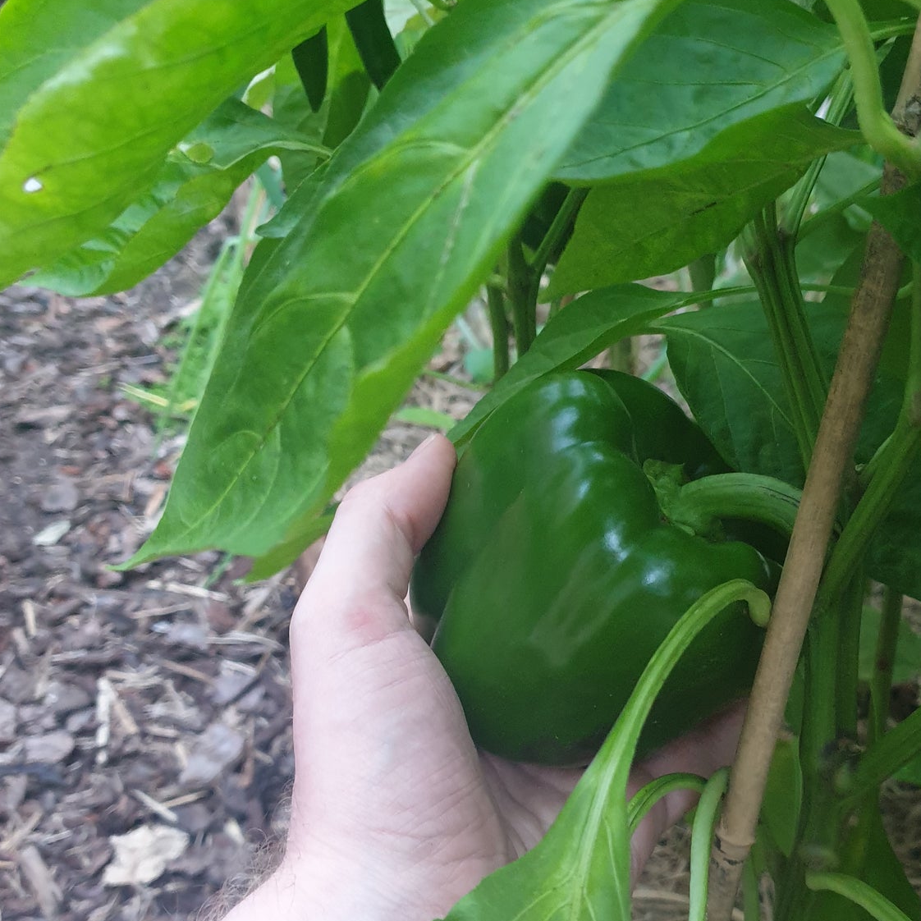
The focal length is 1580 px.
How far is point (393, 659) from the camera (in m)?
0.376
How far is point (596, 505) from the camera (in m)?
0.346
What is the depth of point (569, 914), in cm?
27.6
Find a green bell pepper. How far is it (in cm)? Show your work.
Position in the image: (581, 570)
Endpoints: (569, 762), (594, 370)
Apparent span = sqrt((594 - 569)^2 + (762 - 370)^2) = 393 px
Physical span ≈ 8.8 cm
Depth = focal length * physical span / apparent span = 1580 * 8.8 / 393 = 35.4 cm
